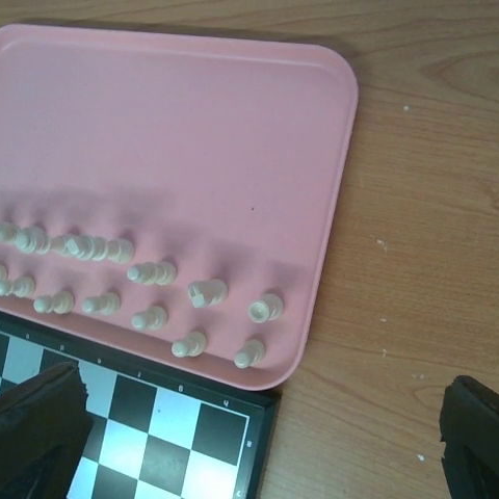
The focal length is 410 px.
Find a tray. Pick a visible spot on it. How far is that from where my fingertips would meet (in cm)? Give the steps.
Where the fingertips would meet: at (267, 393), depth ≈ 9.5 cm
Tray: at (195, 148), depth ≈ 28.3 cm
Forward = object depth - fingertip depth = 28.3 - 9.5 = 18.8 cm
Right of the fingertips ≈ -4.7 cm
Down from the fingertips ≈ -10.4 cm
Straight-line distance = √(forward² + right² + down²) = √(18.8² + (-4.7)² + (-10.4)²) = 22.0 cm
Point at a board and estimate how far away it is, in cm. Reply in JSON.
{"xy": [175, 434], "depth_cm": 26.2}
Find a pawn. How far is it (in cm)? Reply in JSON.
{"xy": [189, 347], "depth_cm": 25.5}
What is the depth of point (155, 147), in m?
0.292
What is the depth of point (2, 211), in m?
0.326
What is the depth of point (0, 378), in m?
0.301
